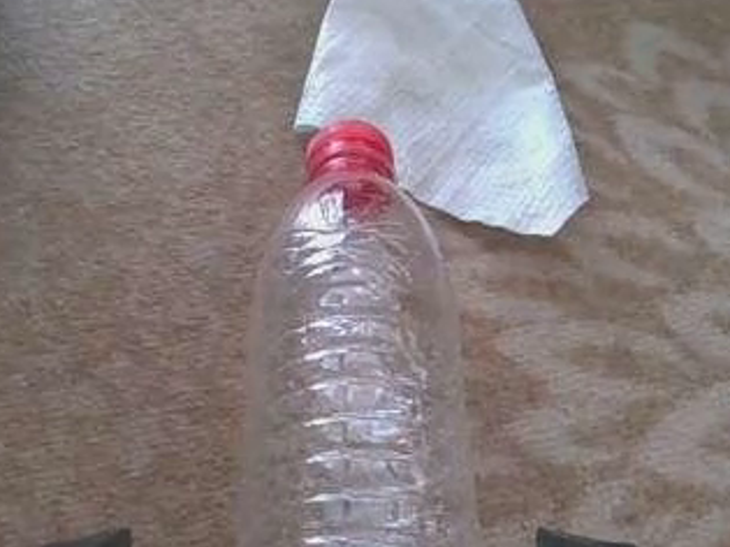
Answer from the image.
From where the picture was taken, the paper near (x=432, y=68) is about 41.7 centimeters away.
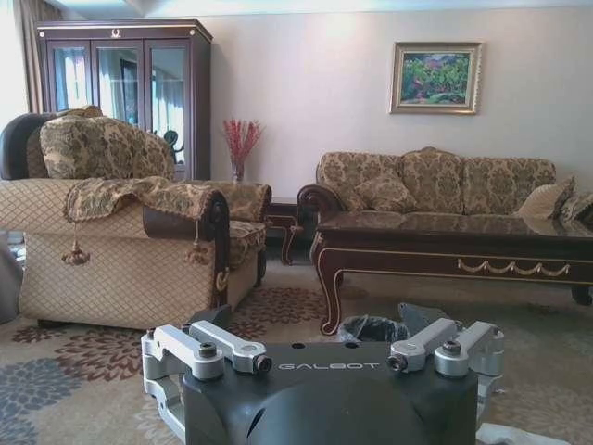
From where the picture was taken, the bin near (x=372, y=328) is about 122.7 centimeters away.
